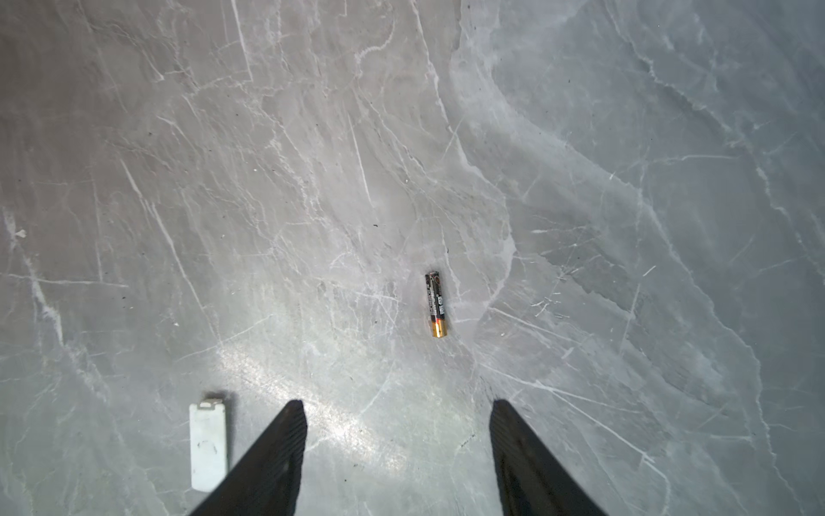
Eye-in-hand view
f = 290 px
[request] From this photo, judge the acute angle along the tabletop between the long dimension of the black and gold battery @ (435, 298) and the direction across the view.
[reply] 83 deg
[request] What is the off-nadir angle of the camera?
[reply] 2 deg
